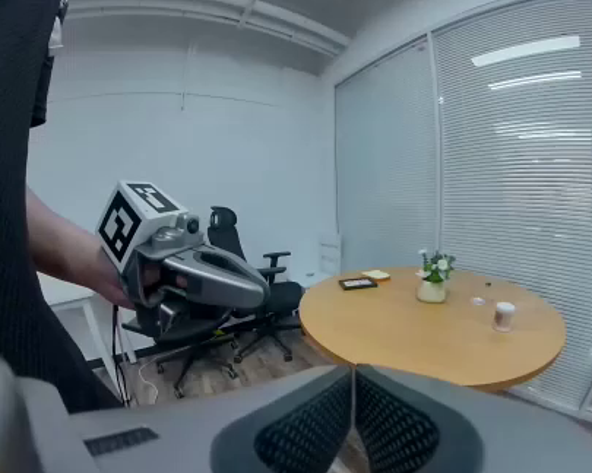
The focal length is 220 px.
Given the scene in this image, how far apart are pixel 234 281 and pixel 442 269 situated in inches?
26.05

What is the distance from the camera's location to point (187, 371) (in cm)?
147.6

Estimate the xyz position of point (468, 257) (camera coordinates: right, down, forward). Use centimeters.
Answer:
(99.3, 10.8, 102.6)

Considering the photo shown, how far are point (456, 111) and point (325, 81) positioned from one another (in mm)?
1563

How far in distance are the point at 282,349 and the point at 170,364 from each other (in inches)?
36.18

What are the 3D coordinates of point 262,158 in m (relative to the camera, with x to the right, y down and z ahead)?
(-0.314, -0.696, 2.002)

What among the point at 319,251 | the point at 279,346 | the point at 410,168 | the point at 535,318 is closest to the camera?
the point at 535,318

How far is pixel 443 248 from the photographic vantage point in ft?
3.860

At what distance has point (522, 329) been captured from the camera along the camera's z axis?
37.8cm

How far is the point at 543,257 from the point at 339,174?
5.757 ft

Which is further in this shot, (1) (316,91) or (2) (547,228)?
(1) (316,91)

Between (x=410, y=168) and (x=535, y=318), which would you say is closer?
(x=535, y=318)

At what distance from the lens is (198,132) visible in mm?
1824

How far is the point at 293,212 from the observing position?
2.108 m

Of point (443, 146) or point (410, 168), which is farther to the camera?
point (410, 168)

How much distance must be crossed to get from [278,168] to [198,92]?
3.250ft

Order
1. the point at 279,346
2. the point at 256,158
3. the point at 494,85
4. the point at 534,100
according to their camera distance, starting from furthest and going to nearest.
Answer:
1. the point at 256,158
2. the point at 279,346
3. the point at 494,85
4. the point at 534,100

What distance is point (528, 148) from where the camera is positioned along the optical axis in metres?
0.681

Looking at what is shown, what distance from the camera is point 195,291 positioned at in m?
0.205

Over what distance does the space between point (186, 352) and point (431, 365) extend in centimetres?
183.0

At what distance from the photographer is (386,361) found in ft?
1.342

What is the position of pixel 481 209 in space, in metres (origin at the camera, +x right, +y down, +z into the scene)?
(1.006, -0.179, 0.945)

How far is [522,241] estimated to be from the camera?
741 mm
